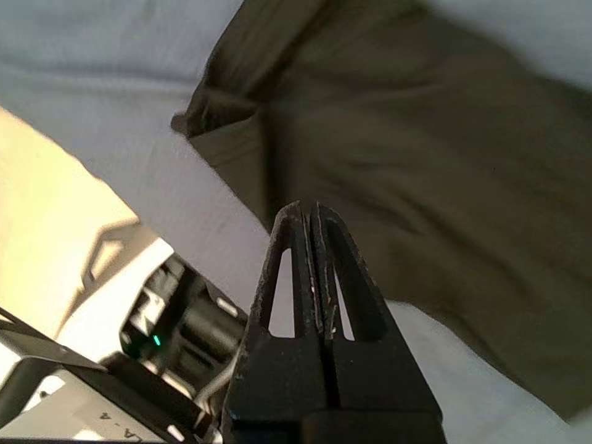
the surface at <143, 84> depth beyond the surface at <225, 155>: 5.9 cm.
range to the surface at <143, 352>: 88.5 cm.
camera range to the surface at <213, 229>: 33.0 cm.
